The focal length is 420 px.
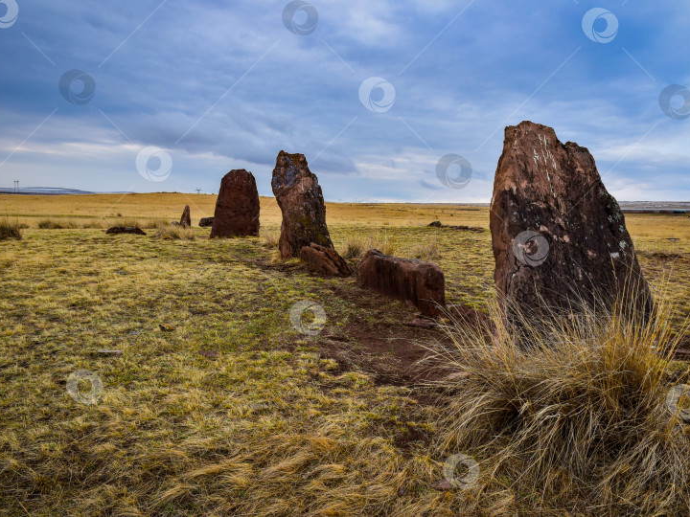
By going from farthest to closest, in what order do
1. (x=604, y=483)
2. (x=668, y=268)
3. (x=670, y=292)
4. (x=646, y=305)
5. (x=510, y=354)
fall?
1. (x=668, y=268)
2. (x=670, y=292)
3. (x=646, y=305)
4. (x=510, y=354)
5. (x=604, y=483)

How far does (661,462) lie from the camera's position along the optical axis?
2498mm

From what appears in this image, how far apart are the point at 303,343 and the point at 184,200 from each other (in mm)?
72171

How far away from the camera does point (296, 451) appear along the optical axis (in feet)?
9.49

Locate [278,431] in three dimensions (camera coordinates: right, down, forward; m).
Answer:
(-0.50, 1.29, 3.15)

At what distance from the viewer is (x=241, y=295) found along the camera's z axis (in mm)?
7394

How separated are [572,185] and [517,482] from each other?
14.0 ft

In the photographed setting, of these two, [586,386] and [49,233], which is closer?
[586,386]

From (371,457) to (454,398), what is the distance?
97 centimetres

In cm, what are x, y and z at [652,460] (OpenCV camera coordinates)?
(186, 122, 245)

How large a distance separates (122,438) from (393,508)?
78.9 inches

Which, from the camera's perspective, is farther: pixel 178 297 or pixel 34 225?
pixel 34 225

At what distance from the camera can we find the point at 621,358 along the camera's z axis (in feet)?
9.50

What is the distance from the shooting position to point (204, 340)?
5.18m

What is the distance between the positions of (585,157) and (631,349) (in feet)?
12.7

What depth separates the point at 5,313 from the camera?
6002 mm

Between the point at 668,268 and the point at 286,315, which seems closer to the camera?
the point at 286,315

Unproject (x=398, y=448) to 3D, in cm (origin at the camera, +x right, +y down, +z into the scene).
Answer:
(38, 135, 296)

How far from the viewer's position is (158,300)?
6.95 meters

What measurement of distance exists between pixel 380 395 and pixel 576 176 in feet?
13.4

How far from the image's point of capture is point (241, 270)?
9559mm

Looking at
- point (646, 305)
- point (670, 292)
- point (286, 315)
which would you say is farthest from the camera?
point (670, 292)

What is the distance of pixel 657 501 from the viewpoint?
7.49ft
